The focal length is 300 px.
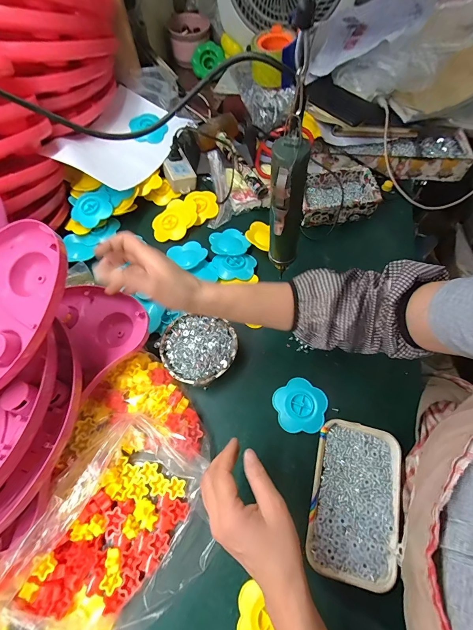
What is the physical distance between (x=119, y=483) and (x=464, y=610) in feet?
1.227

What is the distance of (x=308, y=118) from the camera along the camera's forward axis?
0.627m

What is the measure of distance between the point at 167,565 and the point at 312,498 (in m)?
0.195

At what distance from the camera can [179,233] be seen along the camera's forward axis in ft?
1.965

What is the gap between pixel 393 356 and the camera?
37.1cm

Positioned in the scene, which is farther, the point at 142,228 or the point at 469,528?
the point at 142,228

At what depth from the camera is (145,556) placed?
379 mm

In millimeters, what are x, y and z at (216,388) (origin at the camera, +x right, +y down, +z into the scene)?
(-32, 116, 479)

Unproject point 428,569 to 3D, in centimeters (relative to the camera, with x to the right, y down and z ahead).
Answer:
(13.8, 18.3, 21.8)

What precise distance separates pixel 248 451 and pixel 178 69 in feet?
3.211

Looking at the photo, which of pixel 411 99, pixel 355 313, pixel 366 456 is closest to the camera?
pixel 355 313

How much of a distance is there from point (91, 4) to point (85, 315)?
1.763 ft

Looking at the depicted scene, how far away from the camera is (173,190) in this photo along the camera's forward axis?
649mm

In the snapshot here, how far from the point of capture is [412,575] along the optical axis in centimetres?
24.0

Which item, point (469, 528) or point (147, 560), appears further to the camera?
point (147, 560)

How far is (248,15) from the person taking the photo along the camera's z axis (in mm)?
741

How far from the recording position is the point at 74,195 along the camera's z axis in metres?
0.617

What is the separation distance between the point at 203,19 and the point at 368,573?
1.205m

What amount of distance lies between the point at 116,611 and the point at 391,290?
0.486m

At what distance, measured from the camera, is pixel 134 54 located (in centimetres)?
64.3

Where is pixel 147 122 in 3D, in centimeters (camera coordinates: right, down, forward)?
(-19.6, -42.4, 66.8)

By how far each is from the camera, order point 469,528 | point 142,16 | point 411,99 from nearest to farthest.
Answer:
1. point 469,528
2. point 411,99
3. point 142,16

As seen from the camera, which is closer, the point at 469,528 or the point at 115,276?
the point at 469,528
